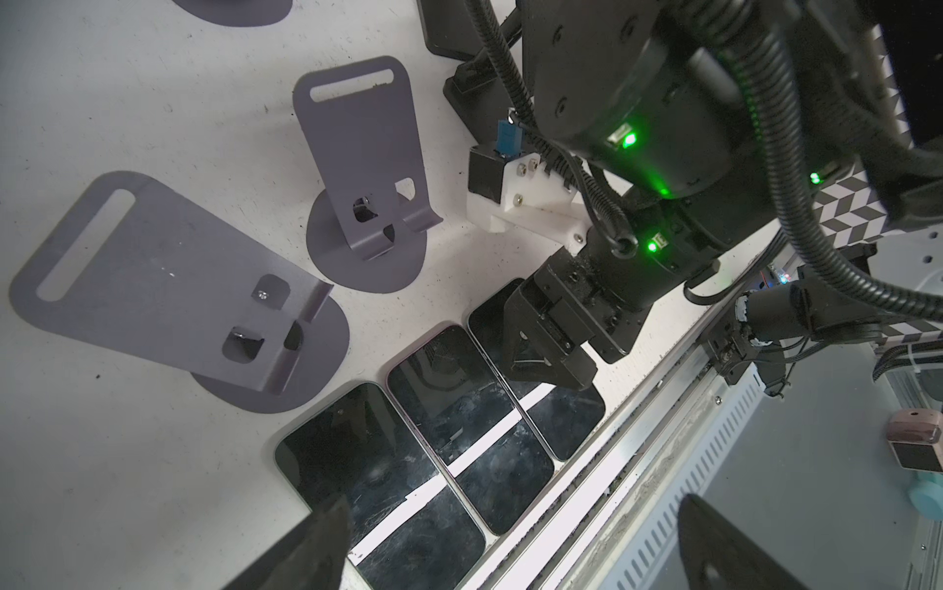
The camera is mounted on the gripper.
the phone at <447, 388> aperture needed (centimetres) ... 7
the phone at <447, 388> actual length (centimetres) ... 15
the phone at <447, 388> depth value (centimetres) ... 26
